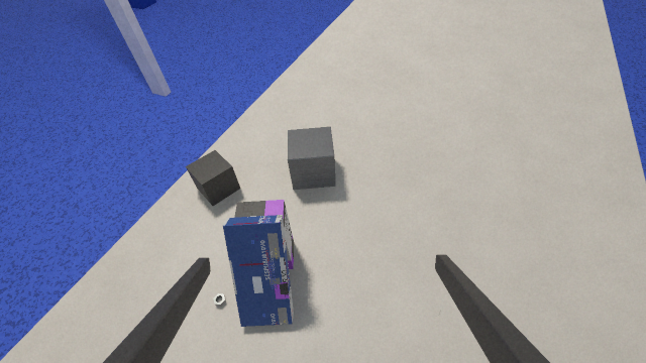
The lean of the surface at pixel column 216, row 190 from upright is 0°.
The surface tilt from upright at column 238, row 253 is 30°.
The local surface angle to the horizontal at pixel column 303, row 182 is 90°.
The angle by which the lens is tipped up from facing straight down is 41°.
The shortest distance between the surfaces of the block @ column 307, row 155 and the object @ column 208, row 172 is 0.063 m.
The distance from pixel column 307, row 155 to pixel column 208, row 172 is 0.112 m.
